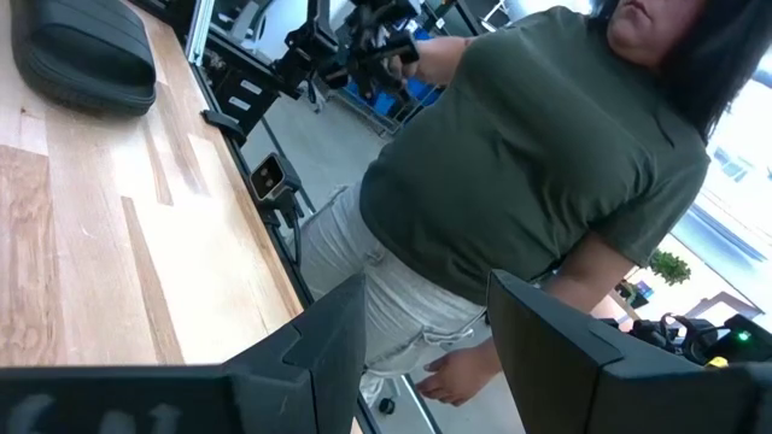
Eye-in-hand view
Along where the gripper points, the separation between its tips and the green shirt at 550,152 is thirty-nine centimetres.
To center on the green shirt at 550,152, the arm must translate right.
